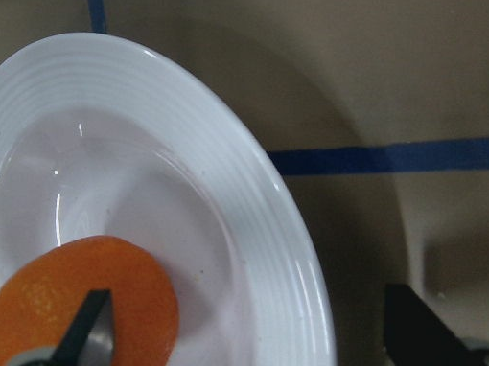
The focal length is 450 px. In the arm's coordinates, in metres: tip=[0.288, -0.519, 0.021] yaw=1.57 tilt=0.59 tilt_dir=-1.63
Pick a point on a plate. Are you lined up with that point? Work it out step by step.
Plate: pixel (90, 136)
Going straight down, the gripper lands at: (245, 296)
Error right in the image ~ -0.082 m
Error up in the image ~ 0.056 m
Image right, in the arm's axes = (cos(yaw), sin(yaw)) = (cos(1.57), sin(1.57)) = (0.001, 1.000)
Image up, in the arm's axes = (-sin(yaw), cos(yaw)) = (-1.000, 0.001)
Move = error right * image right + error up * image up = -0.082 * (0.001, 1.000) + 0.056 * (-1.000, 0.001) = (-0.056, -0.082) m
Target = tip + move = (0.288, -0.519) + (-0.056, -0.082) = (0.232, -0.601) m
Length of the move = sqrt((-0.056)**2 + (-0.082)**2) = 0.099 m
Lined up (within 0.02 m)? 0.099 >= 0.02, so no
